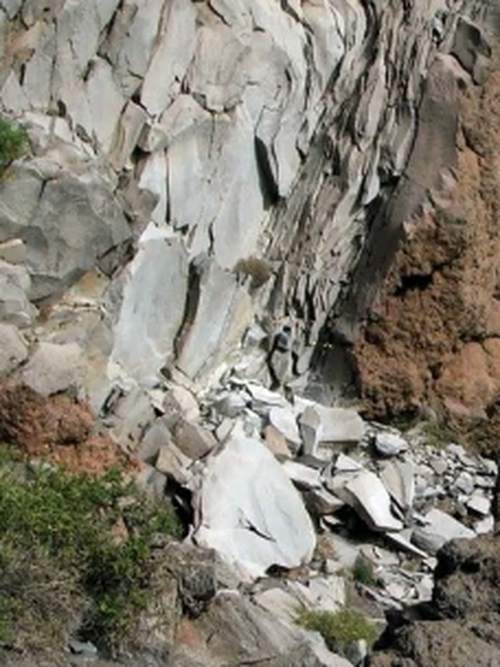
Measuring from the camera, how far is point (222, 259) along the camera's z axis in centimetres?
1949

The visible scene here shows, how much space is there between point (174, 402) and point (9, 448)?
8.65ft

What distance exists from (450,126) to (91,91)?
4421 mm

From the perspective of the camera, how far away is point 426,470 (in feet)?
63.4

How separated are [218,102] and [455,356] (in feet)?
12.4

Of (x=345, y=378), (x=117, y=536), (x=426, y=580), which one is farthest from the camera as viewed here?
(x=345, y=378)

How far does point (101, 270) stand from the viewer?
1708 centimetres

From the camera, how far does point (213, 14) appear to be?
19.0m

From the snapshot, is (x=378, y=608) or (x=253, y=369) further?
(x=253, y=369)

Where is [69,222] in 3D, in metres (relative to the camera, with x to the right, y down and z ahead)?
(-1.53, -0.94, 16.61)

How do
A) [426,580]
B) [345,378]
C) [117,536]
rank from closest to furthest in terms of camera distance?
[117,536]
[426,580]
[345,378]

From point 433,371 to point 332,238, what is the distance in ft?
5.75

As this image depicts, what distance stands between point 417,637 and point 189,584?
3.30m

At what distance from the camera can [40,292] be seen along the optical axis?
16536 mm

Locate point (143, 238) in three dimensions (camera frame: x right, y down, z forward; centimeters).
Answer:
(-98, -89, 1814)

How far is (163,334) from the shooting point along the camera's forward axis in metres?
18.6

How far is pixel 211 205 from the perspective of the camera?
19.2 meters

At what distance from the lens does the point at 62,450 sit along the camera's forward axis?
15.9 m

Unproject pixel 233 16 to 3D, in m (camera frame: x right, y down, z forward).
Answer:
(-0.16, -3.13, 19.15)

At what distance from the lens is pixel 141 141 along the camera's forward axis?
18.1m

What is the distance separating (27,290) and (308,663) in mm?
4056

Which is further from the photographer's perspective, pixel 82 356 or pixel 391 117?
pixel 391 117

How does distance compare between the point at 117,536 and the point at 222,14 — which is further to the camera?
the point at 222,14
